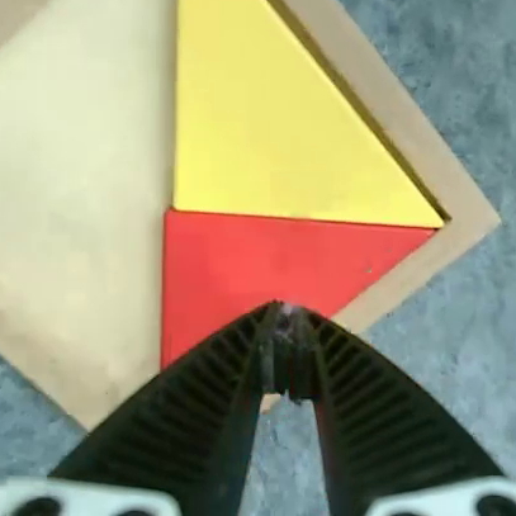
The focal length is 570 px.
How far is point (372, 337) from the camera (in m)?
0.162
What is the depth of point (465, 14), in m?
0.143
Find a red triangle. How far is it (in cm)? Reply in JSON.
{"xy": [230, 263], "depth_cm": 14.2}
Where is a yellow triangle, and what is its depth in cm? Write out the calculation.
Position in the image: (273, 142)
Edges: (175, 174), (315, 62)
Span in the image = √((315 - 175)² + (174 - 62)²) = 179 px
Real span ≈ 4.2 cm
Distance = focal length · real span / span in the image = 570 · 4.2 / 179 = 13.4 cm
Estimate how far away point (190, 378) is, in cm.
9.8
